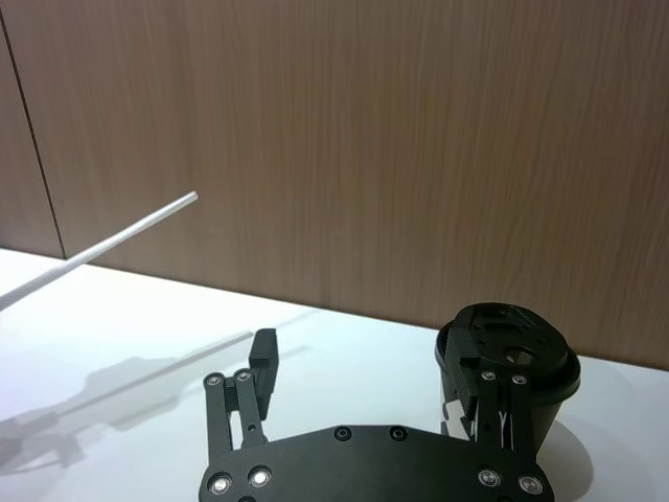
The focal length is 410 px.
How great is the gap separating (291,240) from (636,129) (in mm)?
350

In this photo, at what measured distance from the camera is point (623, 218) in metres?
0.367

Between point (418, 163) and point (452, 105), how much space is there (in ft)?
0.203

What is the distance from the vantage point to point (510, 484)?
0.350 ft

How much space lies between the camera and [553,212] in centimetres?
38.5

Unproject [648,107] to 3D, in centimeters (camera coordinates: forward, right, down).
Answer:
(33.1, 25.4, -11.7)

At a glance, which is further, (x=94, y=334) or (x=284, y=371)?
(x=94, y=334)

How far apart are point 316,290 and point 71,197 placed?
382 millimetres

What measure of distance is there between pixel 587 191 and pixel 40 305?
0.626m

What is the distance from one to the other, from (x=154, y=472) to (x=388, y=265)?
0.954ft

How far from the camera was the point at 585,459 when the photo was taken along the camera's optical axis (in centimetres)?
31.1

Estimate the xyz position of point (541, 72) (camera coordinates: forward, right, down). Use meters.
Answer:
(0.346, 0.175, -0.152)

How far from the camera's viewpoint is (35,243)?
64.3cm

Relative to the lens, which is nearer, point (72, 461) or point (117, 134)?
point (72, 461)

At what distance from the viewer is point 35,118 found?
1.793 feet

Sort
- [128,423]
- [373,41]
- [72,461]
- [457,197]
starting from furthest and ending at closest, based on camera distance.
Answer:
[457,197]
[373,41]
[128,423]
[72,461]

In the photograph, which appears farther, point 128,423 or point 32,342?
point 32,342

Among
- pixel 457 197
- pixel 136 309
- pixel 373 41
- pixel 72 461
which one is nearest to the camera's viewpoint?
pixel 72 461

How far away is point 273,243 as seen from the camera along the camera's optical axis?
0.499 meters

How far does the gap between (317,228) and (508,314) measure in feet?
0.795

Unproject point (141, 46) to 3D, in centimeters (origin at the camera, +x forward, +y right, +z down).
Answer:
(45.7, -21.9, -23.0)

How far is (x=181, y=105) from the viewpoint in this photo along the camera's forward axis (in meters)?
0.469

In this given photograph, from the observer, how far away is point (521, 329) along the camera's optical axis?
0.907 ft
